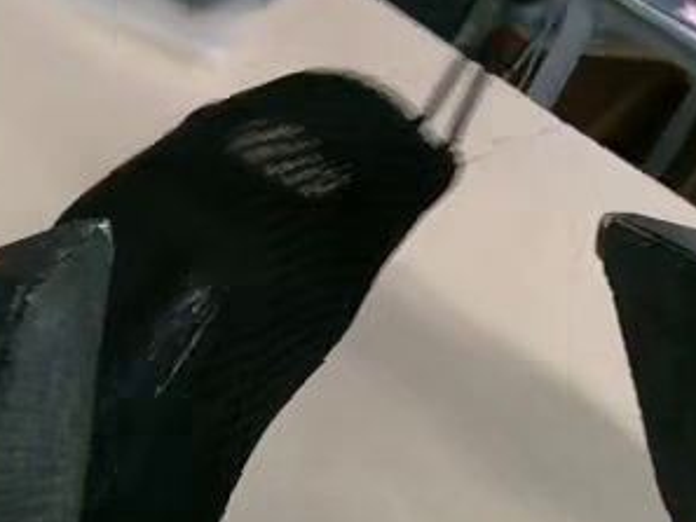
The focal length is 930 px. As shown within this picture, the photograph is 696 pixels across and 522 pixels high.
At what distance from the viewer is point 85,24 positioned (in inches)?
17.91

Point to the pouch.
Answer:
(270, 197)

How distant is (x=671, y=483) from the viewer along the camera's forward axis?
0.293ft

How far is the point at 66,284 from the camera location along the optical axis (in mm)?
82

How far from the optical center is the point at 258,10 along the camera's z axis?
576 millimetres

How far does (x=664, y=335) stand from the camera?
90 millimetres

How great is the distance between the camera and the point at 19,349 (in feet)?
0.228

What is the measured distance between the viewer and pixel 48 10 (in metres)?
0.450

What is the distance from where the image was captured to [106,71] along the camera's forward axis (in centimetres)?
42.8
